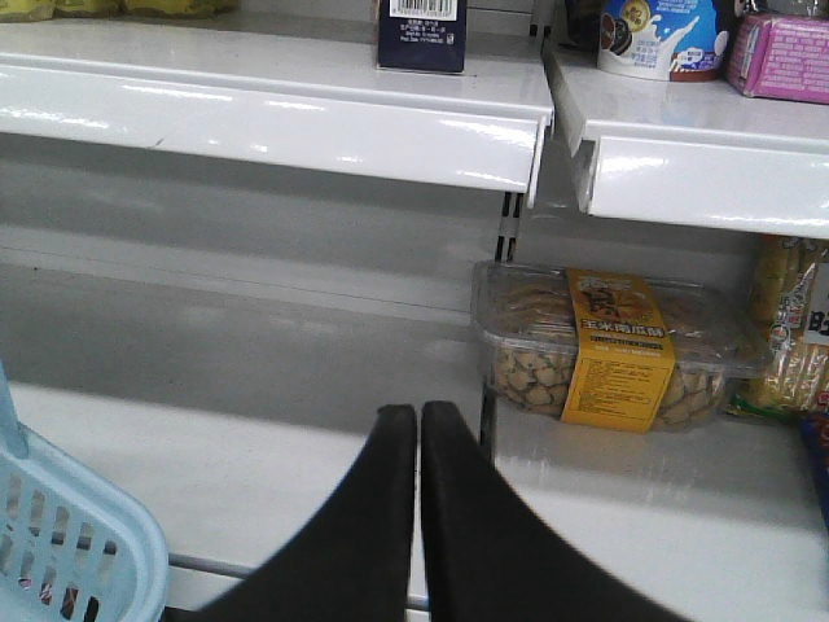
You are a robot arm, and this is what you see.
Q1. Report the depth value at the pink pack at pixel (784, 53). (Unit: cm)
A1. The depth is 30.0 centimeters.

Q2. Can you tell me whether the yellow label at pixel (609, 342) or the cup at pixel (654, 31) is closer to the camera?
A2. That's the cup.

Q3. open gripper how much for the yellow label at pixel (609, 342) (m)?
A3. Maybe 0.074 meters.

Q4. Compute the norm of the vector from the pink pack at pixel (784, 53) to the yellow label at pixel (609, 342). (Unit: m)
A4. approx 0.254 meters

